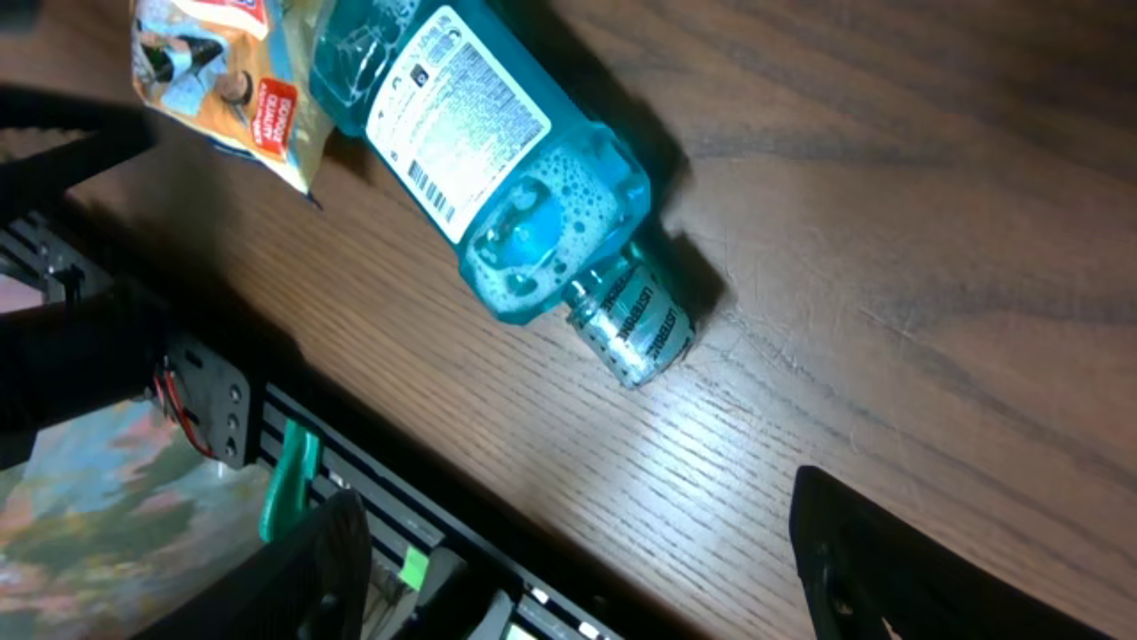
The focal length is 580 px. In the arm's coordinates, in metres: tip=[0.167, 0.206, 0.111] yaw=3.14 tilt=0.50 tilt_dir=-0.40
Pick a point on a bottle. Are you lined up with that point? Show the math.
Bottle: at (523, 176)
Going straight down, the gripper lands at: (725, 342)
Error right in the picture ≈ -0.058 m
Error up in the picture ≈ 0.056 m
Picture right, in the arm's axes = (cos(yaw), sin(yaw)) = (cos(3.14), sin(3.14)) = (-1.000, 0.002)
Picture up, in the arm's axes = (-sin(yaw), cos(yaw)) = (-0.002, -1.000)
Move = error right × picture right + error up × picture up = -0.058 × (-1.000, 0.002) + 0.056 × (-0.002, -1.000) = (0.058, -0.056) m
New position = tip + move = (0.167, 0.206) + (0.058, -0.056) = (0.225, 0.150) m
Distance to move = √(0.058² + (-0.056)²) = 0.081 m
Lined up (within 0.02 m)? 0.081 ≥ 0.02, so no
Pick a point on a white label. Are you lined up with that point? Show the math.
White label: at (455, 123)
Going straight down, the gripper lands at: (725, 342)
Error right in the picture ≈ -0.083 m
Error up in the picture ≈ 0.073 m
Picture right, in the arm's axes = (cos(yaw), sin(yaw)) = (cos(3.14), sin(3.14)) = (-1.000, 0.002)
Picture up, in the arm's axes = (-sin(yaw), cos(yaw)) = (-0.002, -1.000)
Move = error right × picture right + error up × picture up = -0.083 × (-1.000, 0.002) + 0.073 × (-0.002, -1.000) = (0.083, -0.073) m
New position = tip + move = (0.167, 0.206) + (0.083, -0.073) = (0.250, 0.133) m
Distance to move = √(0.083² + (-0.073)²) = 0.111 m
Lined up (within 0.02 m)? 0.111 ≥ 0.02, so no
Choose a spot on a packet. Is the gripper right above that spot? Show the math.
Packet: at (222, 50)
Going straight down, the gripper lands at: (725, 342)
Error right in the picture ≈ -0.208 m
Error up in the picture ≈ 0.108 m
Picture right, in the arm's axes = (cos(yaw), sin(yaw)) = (cos(3.14), sin(3.14)) = (-1.000, 0.002)
Picture up, in the arm's axes = (-sin(yaw), cos(yaw)) = (-0.002, -1.000)
Move = error right × picture right + error up × picture up = -0.208 × (-1.000, 0.002) + 0.108 × (-0.002, -1.000) = (0.208, -0.108) m
New position = tip + move = (0.167, 0.206) + (0.208, -0.108) = (0.375, 0.098) m
Distance to move = √(0.208² + (-0.108)²) = 0.234 m
Lined up (within 0.02 m)? 0.234 ≥ 0.02, so no
